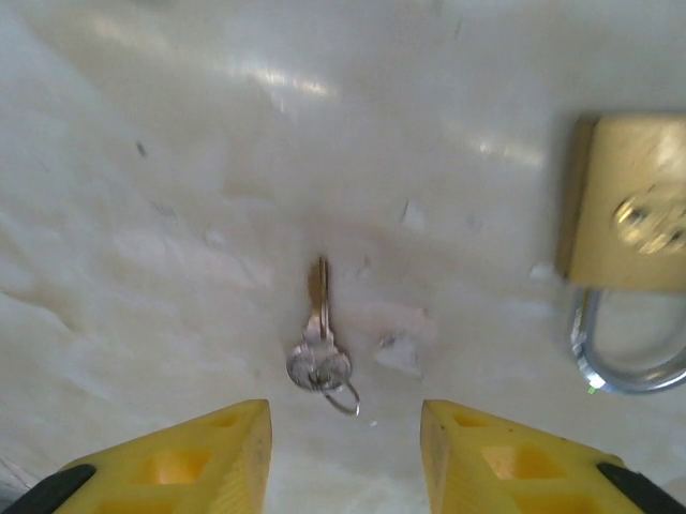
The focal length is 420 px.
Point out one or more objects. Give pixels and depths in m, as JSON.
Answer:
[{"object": "brass padlock", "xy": [627, 203], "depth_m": 0.092}, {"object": "key", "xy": [318, 341], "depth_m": 0.127}]

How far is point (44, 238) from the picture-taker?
0.123 m

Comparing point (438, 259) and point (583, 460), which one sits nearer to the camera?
point (583, 460)

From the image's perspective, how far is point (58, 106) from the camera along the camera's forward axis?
10.9 centimetres

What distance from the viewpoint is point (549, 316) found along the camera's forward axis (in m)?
0.119

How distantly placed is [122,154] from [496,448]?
0.369 ft

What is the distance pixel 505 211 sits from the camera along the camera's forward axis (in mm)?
110

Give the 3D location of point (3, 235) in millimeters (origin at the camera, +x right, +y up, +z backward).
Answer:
(-101, 8, -124)

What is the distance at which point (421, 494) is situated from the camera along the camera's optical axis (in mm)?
145

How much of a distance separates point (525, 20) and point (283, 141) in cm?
6.3

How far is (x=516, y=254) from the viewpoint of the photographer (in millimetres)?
114

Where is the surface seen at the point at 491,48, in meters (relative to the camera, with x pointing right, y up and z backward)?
(0.034, 0.049, -0.097)

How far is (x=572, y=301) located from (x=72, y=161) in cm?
14.3

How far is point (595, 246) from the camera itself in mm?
97

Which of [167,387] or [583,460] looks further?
[167,387]

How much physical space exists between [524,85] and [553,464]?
8.2 centimetres

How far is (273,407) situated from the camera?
0.138 m

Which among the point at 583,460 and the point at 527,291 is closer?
the point at 583,460
